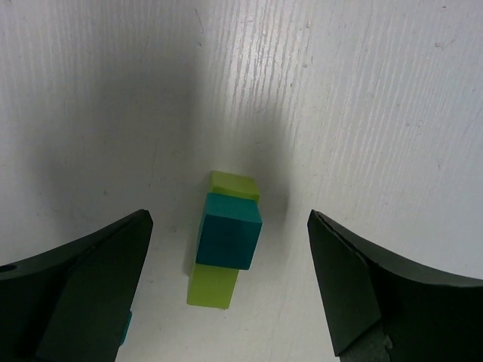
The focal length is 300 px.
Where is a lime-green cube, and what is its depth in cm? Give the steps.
Location: (212, 283)
Edge pixels: (189, 283), (233, 290)
Size in the image = √((233 - 189)² + (290 - 283)²) = 45 px
True size ≈ 2.5 cm
Depth = focal length × true size / size in the image = 300 × 2.5 / 45 = 16.7 cm
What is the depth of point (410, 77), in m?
0.161
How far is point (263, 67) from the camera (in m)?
0.151
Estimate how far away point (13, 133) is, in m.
0.149
